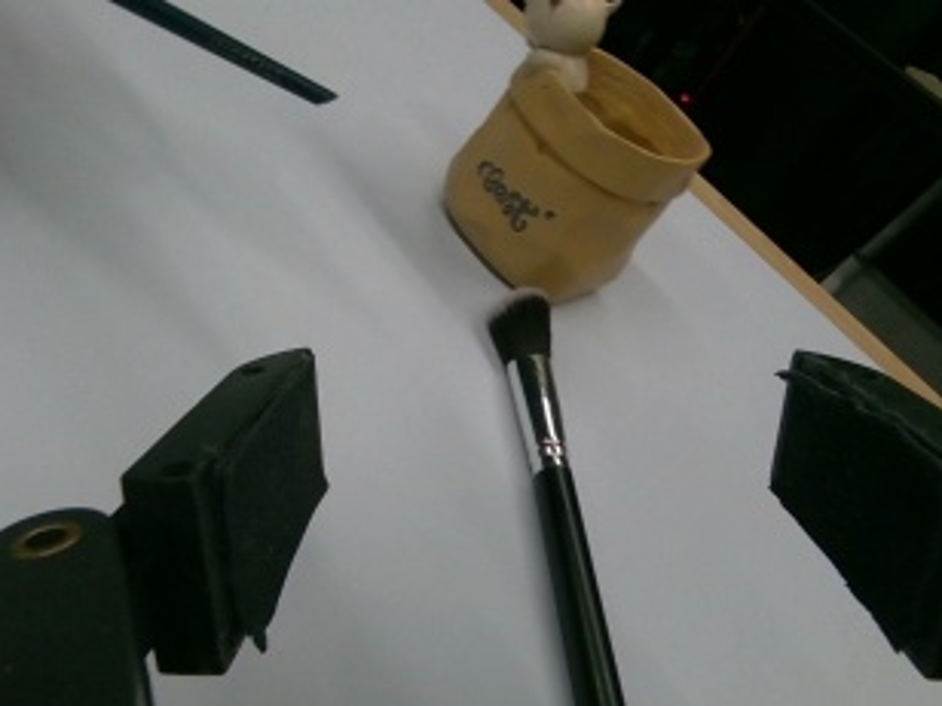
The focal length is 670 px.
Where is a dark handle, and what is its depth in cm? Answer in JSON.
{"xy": [588, 652], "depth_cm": 16.5}
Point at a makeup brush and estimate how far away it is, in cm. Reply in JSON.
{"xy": [521, 316], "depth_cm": 23.6}
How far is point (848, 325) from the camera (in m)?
0.464
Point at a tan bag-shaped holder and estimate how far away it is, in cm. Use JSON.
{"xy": [576, 163], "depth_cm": 22.9}
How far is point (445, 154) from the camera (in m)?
0.321
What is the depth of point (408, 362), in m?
0.218
